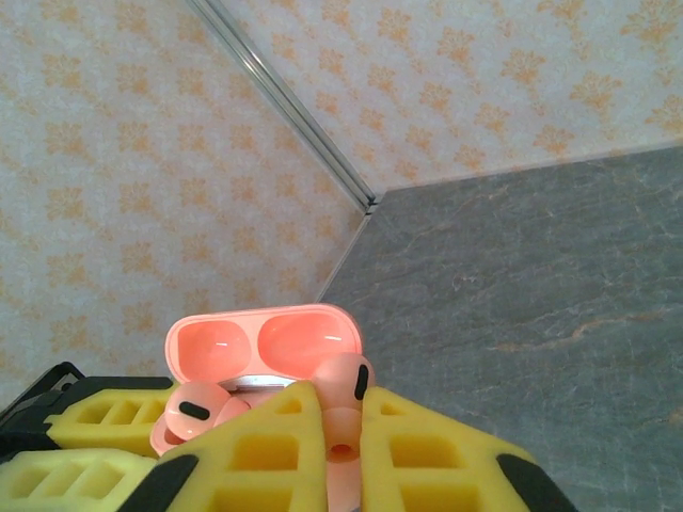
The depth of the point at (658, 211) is 0.47 metres.
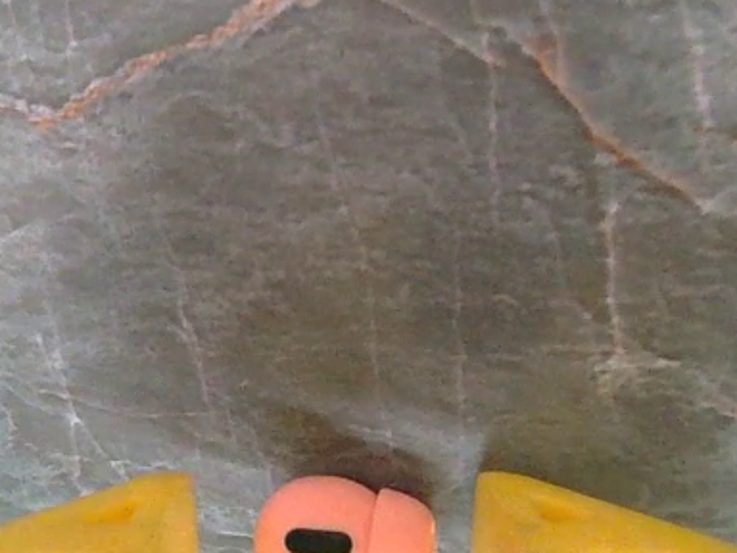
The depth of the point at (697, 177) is 0.07 metres.
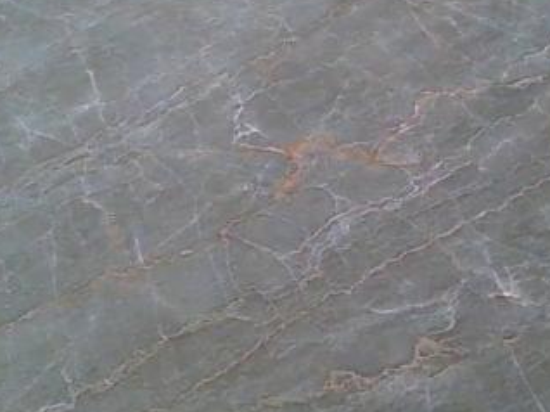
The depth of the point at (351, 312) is 0.18 metres.
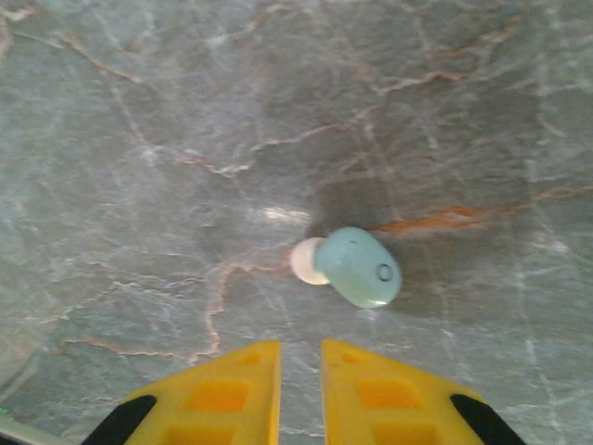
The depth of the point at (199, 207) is 0.11 metres.
